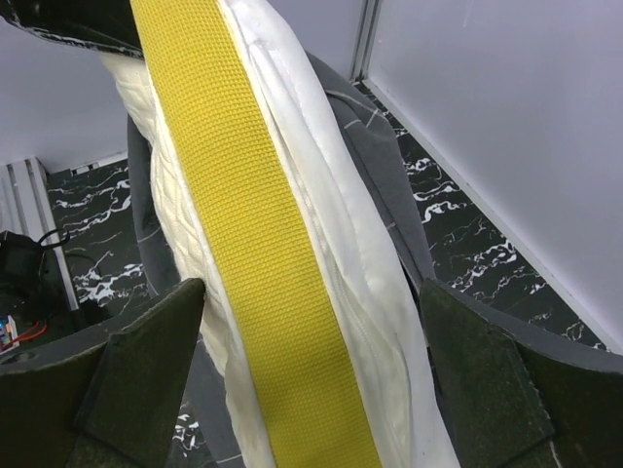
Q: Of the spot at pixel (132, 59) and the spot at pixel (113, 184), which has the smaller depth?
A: the spot at pixel (132, 59)
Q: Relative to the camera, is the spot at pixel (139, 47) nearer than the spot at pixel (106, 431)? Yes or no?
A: no
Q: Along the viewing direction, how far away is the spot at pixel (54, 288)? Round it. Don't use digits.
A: twenty-two inches
